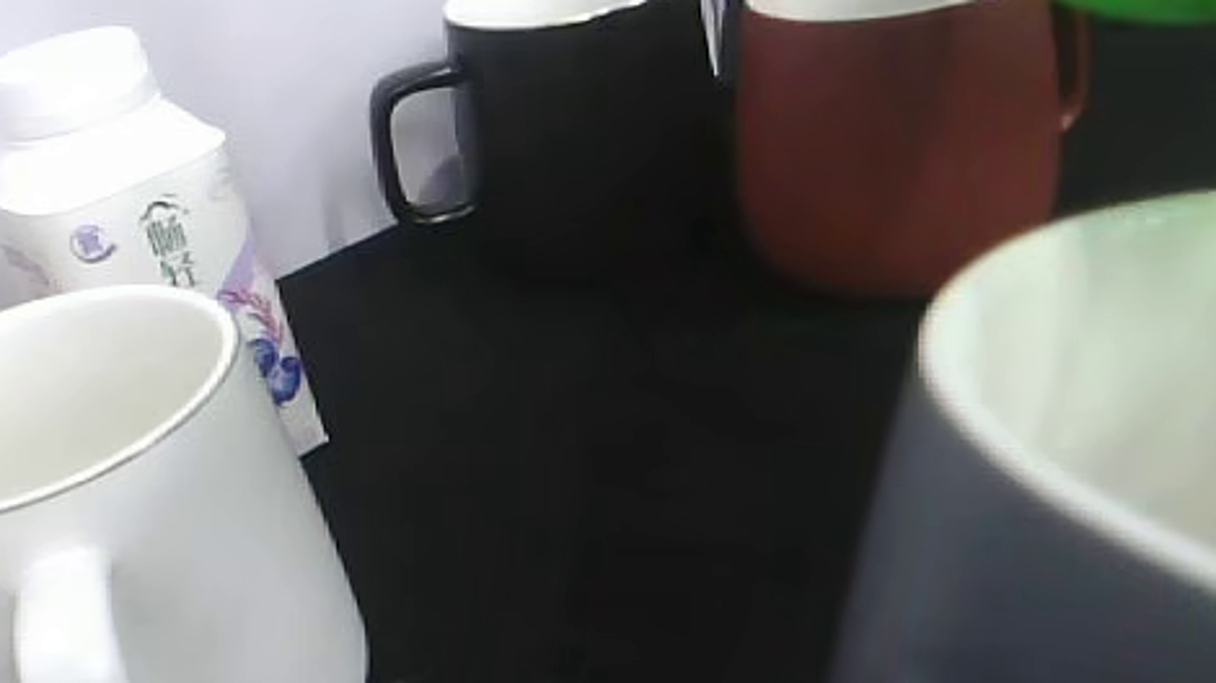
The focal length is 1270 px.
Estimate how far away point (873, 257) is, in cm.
35.7
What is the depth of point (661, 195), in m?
0.40
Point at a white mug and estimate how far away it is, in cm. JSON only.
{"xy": [84, 567], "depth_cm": 20.1}
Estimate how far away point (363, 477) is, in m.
0.34
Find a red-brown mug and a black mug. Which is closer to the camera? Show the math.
Red-brown mug: at (896, 99), depth ≈ 33.5 cm
Black mug: at (586, 84), depth ≈ 38.5 cm
Compare the depths: 33.5 < 38.5
Closer: red-brown mug
